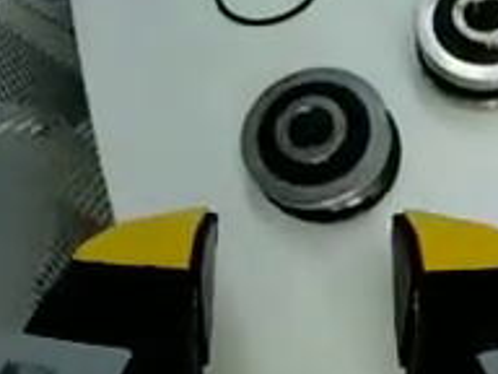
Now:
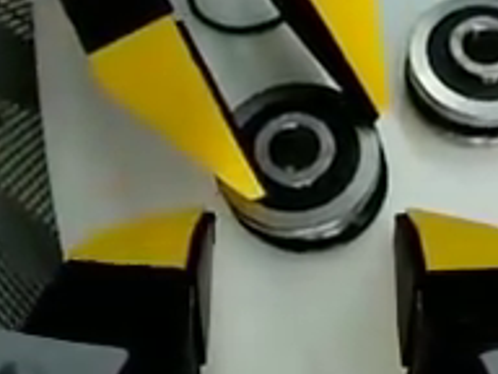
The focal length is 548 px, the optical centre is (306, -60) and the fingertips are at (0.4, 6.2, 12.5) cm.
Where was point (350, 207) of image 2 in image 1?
[365, 178]
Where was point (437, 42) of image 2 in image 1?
[441, 15]
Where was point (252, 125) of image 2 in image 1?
[273, 110]
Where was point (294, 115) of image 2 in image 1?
[310, 98]
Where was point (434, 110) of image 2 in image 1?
[442, 77]
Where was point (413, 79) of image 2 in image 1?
[422, 50]
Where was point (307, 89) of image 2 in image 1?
[321, 73]
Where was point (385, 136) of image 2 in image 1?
[396, 108]
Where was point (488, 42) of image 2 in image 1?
[488, 11]
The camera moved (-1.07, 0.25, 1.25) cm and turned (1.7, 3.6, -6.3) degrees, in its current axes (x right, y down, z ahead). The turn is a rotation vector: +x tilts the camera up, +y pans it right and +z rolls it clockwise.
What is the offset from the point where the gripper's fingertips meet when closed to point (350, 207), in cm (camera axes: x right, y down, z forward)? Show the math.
Match in image 1: (365, 178)
Lens distortion: noticeable, but triangulation still works here
Corrected for the turn = (365, 178) rotated by (-1.7, -3.6, 6.3) degrees = (303, 200)
Shift in x = 303 - 350 = -47 px
Pixels from centre = 303 - 306 = -3 px
Depth = (focal length * move right - pixels from centre * move ahead) / shift = (548 * (-1.07) - (-3) * 1.25) / (-47) = (-586.36 - (-3.75)) / (-47) = -582.61 / (-47) = 12.4 cm
Right of the camera ≈ 1.1 cm
Down from the camera ≈ 6.6 cm
Offset = (right, down, depth) - fingertips = (1.1, 6.6, 12.4) - (0.4, 6.2, 12.5) = (0.7, 0.4, -0.1) cm
Is that point where the fingertips would close? yes
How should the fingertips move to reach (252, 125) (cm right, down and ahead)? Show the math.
Match in image 1: (273, 110)
Lens distortion: small
Corrected for the turn = (273, 110) rotated by (-1.7, -3.6, 6.3) degrees = (218, 123)
Shift in x = 218 - 252 = -34 px
Pixels from centre = 218 - 306 = -88 px
Depth = (focal length * move right - pixels from centre * move ahead) / shift = (548 * (-1.07) - (-88) * 1.25) / (-34) = (-586.36 - (-110)) / (-34) = -476.36 / (-34) = 14.0 cm
Right of the camera ≈ -1.4 cm
Down from the camera ≈ 4.9 cm
Offset = (right, down, depth) - fingertips = (-1.4, 4.9, 14.0) - (0.4, 6.2, 12.5) = (-1.8, -1.3, 1.5) cm
Is that point where the fingertips would close? maybe
